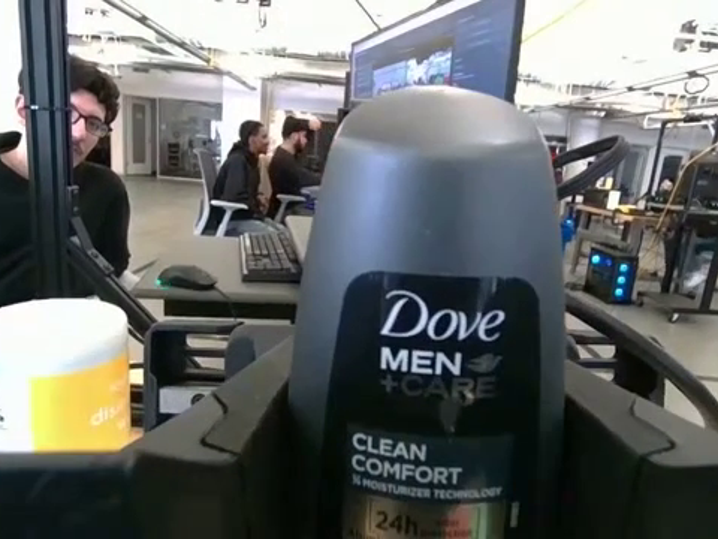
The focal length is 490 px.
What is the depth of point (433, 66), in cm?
100.7
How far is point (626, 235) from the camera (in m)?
4.943
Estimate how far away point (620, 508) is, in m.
0.064
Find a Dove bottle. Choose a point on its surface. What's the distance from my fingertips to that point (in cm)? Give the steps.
Where the fingertips would meet: at (407, 354), depth ≈ 10.9 cm
Dove bottle: at (425, 396), depth ≈ 6.6 cm
Ahead = object depth - fingertip depth = 6.6 - 10.9 = -4.3 cm
Right of the fingertips ≈ -0.2 cm
Down from the fingertips ≈ -0.2 cm
Straight-line distance = sqrt(ahead^2 + right^2 + down^2) = sqrt((-4.3)^2 + (-0.2)^2 + (-0.2)^2) = 4.3 cm
